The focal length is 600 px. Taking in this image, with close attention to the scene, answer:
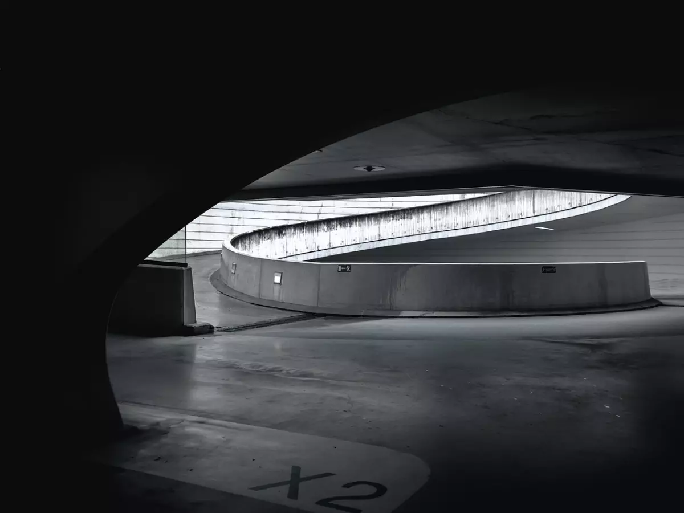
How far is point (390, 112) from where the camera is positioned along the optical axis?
416cm

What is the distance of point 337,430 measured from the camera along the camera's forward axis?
17.4 feet

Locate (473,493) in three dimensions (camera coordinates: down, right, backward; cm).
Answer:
(154, 86, -389)

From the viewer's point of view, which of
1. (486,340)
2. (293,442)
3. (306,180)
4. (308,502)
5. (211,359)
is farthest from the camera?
(306,180)

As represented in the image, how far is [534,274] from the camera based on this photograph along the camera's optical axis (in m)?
14.5

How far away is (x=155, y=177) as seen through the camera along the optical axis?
425 cm

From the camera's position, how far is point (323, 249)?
27.3 m

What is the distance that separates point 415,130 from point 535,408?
3749 millimetres

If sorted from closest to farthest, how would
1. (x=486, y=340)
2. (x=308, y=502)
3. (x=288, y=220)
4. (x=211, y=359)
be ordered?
1. (x=308, y=502)
2. (x=211, y=359)
3. (x=486, y=340)
4. (x=288, y=220)

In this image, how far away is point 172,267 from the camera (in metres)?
10.7

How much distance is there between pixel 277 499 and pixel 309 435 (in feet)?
4.47

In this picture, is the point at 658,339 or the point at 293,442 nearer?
the point at 293,442

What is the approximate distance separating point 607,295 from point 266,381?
446 inches

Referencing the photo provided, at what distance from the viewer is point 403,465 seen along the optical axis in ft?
14.4

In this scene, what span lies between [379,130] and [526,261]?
21679 millimetres

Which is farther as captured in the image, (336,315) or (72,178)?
(336,315)

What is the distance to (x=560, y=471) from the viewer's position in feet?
14.0

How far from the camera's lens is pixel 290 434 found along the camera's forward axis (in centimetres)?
516

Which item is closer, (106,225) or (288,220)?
(106,225)

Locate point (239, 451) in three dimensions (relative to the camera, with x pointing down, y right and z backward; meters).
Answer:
(1.53, -0.80, -4.69)

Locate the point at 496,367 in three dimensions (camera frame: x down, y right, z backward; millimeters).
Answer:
(1504, 2092, -8094)

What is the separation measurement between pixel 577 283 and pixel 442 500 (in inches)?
486

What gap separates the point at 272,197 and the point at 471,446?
33.5 ft
